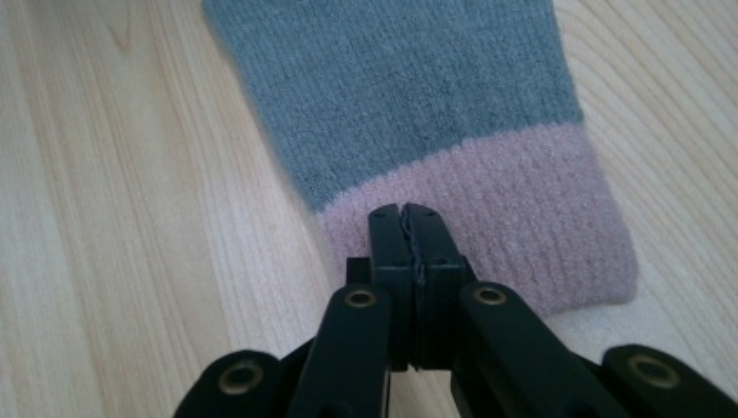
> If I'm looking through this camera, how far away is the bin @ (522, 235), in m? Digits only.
Bin not found
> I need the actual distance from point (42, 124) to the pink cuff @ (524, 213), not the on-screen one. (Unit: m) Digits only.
0.174
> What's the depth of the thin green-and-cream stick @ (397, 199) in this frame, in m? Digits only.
Thin green-and-cream stick not visible
